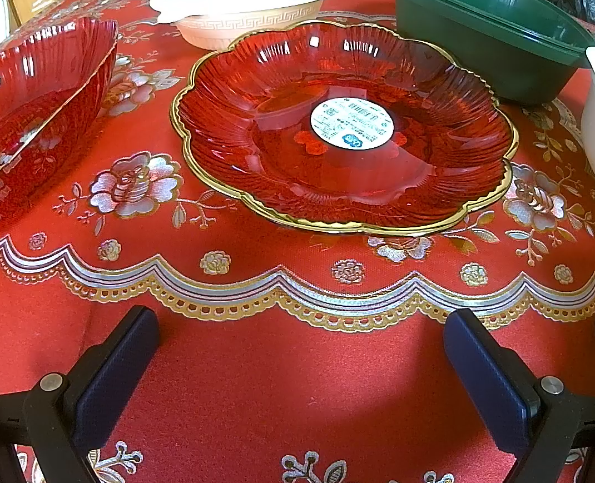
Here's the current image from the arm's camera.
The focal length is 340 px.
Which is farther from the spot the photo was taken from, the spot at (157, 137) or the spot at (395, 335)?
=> the spot at (157, 137)
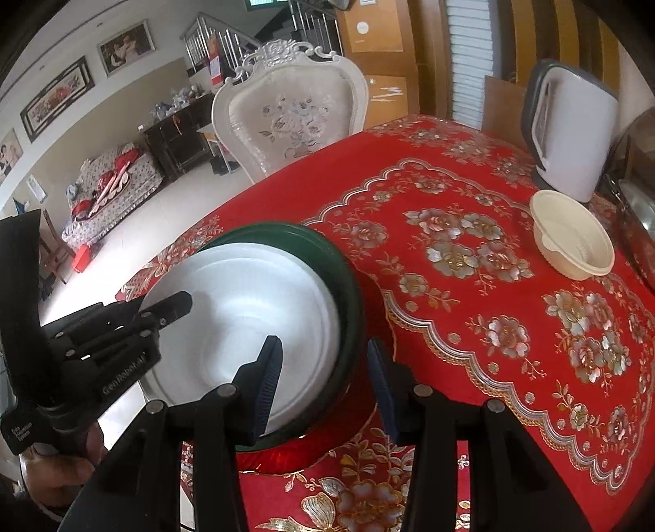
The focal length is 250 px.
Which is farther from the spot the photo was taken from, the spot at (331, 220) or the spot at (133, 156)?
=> the spot at (133, 156)
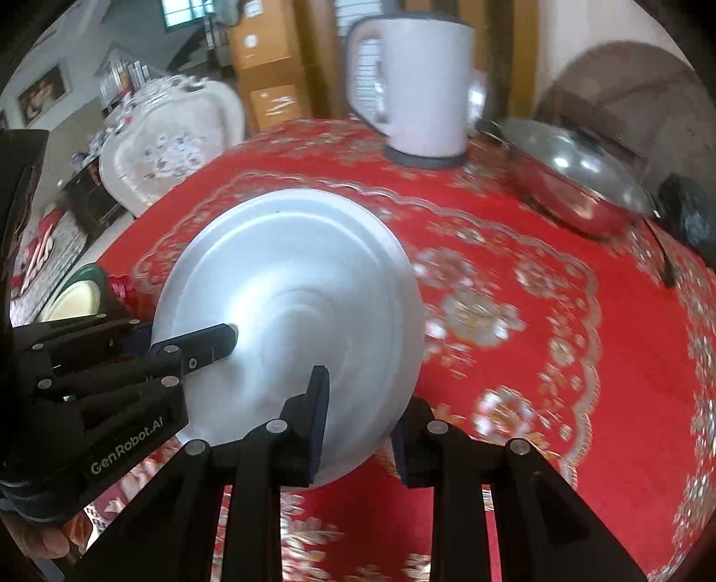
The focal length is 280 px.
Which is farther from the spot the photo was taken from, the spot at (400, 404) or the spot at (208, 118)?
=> the spot at (208, 118)
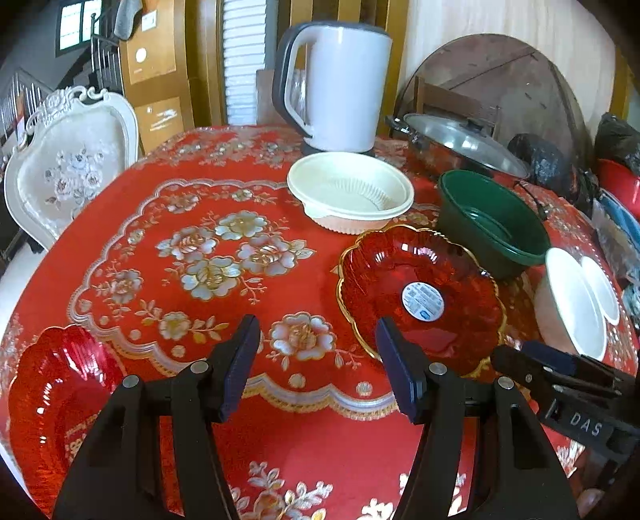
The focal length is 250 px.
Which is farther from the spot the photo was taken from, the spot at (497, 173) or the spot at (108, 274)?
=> the spot at (497, 173)
